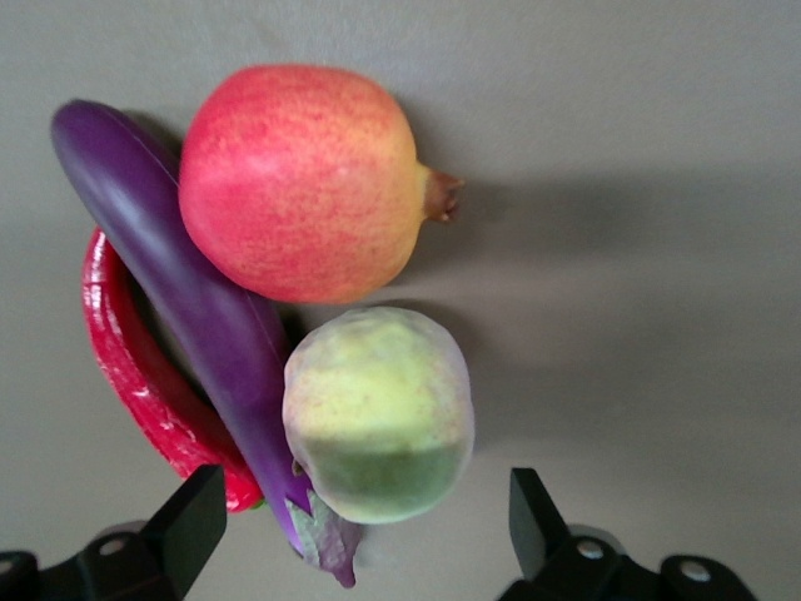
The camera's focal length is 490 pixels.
[request] Looking at this frame, should the TCP go left to align with the red apple-like fruit? (yes/no)
[reply] yes
[request] Would the jaws have to travel up or down in the wrist-cam image to be aimed directly at the long glossy purple eggplant?
[reply] up
[request] by how far is the red apple-like fruit above or below the gripper axis in the wrist cam image
In centimeters, please.
[reply] 9.5 centimetres up
[request] How far forward, along the gripper's axis, is the shiny red chili pepper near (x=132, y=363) from the tips of the jaws? In centimeters, please.
[reply] 4.1 centimetres
[request] You're trying to reach the long glossy purple eggplant. Move left or right?
[reply] left
[request] Before grasping the shiny red chili pepper, what lateral and vertical alignment move is needed? In centimeters, please.
[reply] 10.2 centimetres to the left / 3.0 centimetres up
